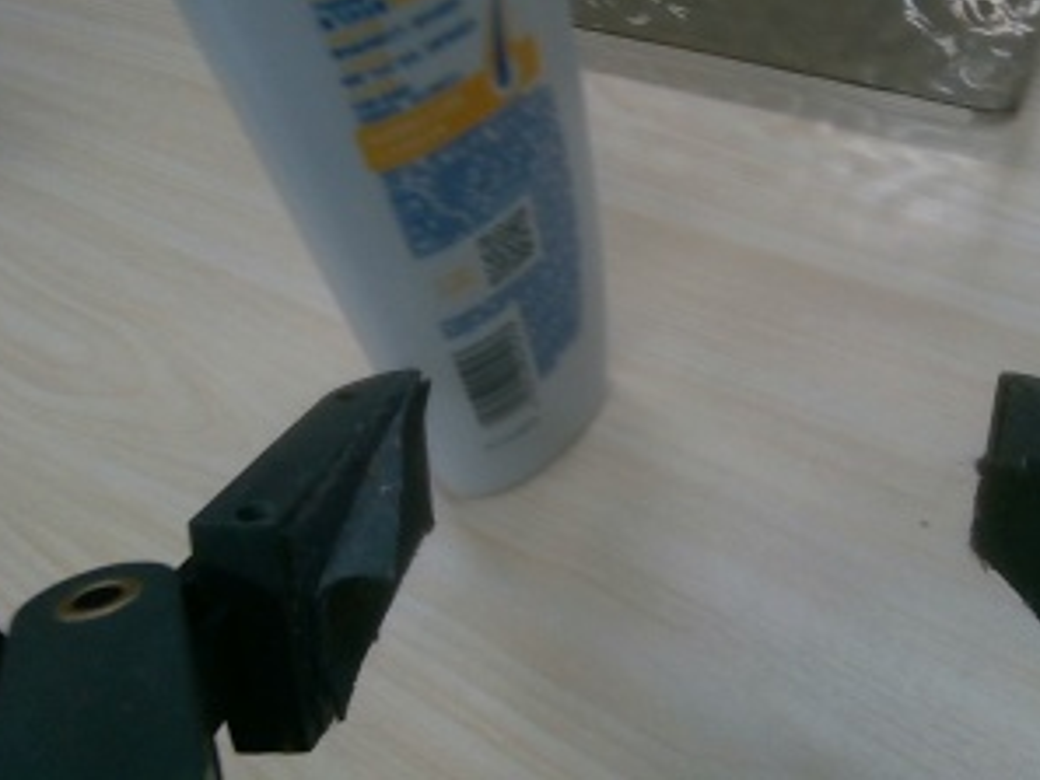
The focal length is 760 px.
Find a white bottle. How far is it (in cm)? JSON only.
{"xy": [390, 43], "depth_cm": 10.3}
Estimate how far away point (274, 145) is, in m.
0.109
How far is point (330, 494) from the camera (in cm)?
7.1
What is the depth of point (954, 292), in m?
0.219
